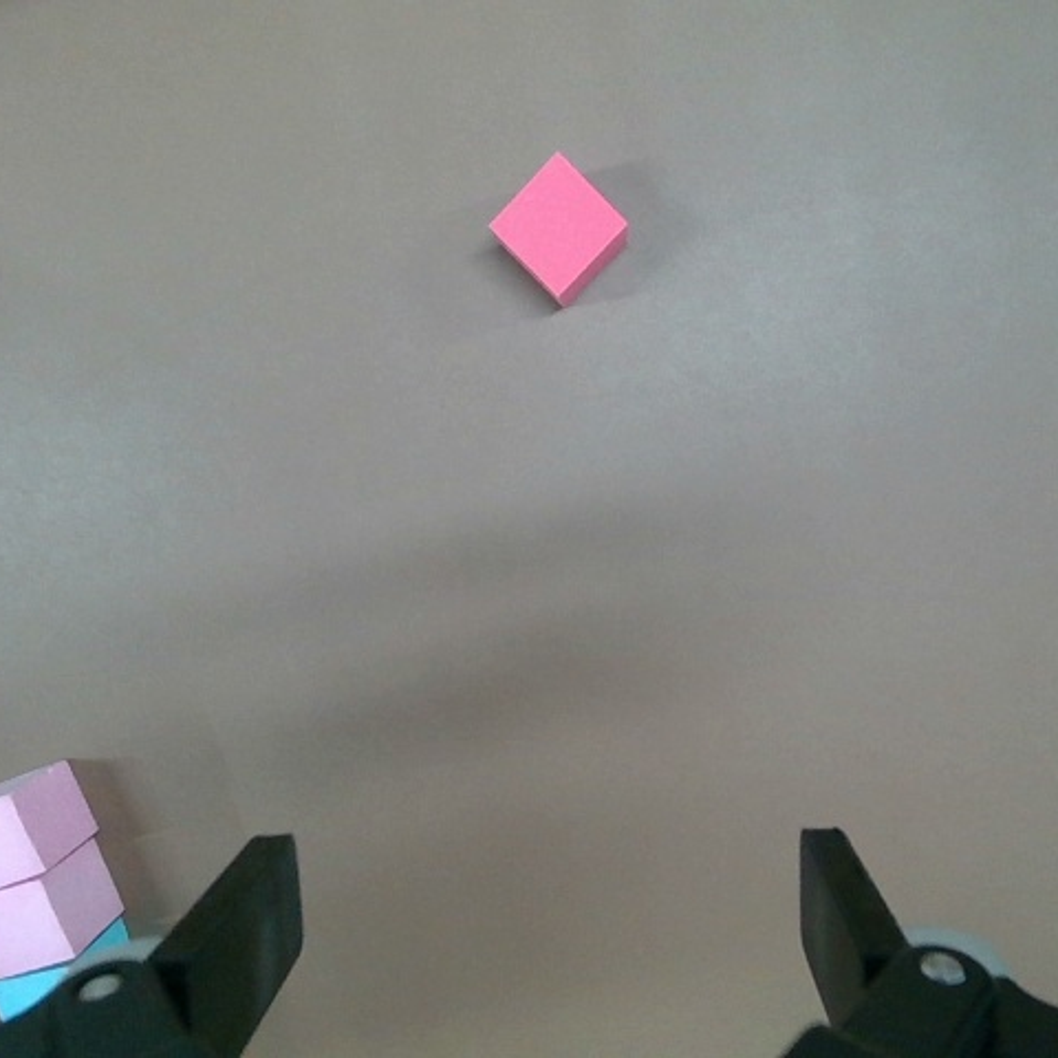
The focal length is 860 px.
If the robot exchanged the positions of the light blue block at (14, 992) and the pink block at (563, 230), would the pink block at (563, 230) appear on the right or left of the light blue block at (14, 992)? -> left
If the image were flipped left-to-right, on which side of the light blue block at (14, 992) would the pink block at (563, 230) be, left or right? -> left
